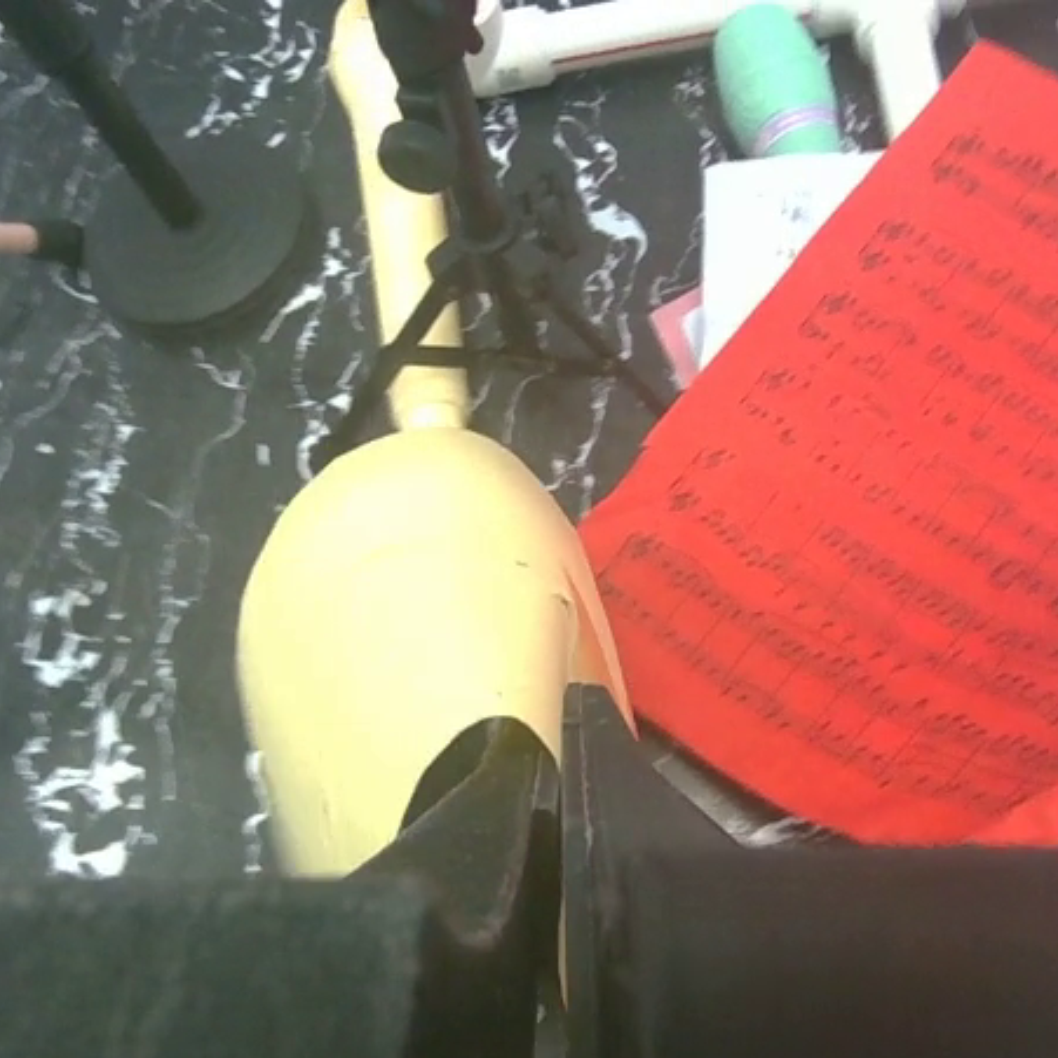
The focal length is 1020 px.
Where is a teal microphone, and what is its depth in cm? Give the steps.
Pixel: (780, 106)
Endpoints: (721, 93), (827, 72)
Apparent size = sqrt((827 - 721)^2 + (93 - 72)^2) = 108 px
Real size: about 4.3 cm
Distance from the camera = focal length * real size / apparent size = 1020 * 4.3 / 108 = 40.6 cm
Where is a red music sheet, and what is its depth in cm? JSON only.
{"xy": [995, 514], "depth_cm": 34.0}
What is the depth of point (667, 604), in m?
0.340
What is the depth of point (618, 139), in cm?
46.1
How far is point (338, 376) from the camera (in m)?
0.436
